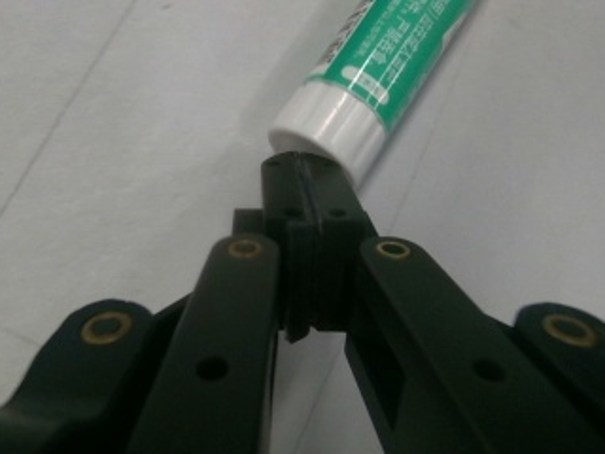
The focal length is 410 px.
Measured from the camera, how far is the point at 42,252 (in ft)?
0.321

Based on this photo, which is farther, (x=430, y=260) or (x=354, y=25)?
(x=354, y=25)

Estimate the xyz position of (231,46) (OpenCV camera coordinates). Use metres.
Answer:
(-0.020, -0.051, 0.114)

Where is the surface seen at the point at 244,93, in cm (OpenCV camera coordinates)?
(-1.6, -3.7, 11.3)

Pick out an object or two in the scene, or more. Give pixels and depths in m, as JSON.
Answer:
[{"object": "glue stick", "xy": [379, 72], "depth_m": 0.094}]

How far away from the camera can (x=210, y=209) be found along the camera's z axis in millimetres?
107

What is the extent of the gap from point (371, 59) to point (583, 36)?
8.7cm

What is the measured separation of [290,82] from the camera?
4.54 inches

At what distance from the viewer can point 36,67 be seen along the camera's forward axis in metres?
0.103

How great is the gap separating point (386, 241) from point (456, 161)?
6.3cm

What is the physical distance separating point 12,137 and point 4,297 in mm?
41

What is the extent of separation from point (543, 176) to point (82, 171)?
0.131 metres

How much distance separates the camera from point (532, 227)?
0.124 meters

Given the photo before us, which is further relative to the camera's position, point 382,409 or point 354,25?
point 354,25

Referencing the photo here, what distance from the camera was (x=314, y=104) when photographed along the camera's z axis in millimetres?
90

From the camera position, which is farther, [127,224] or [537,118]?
[537,118]

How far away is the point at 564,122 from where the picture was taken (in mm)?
131

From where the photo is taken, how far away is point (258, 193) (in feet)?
0.362
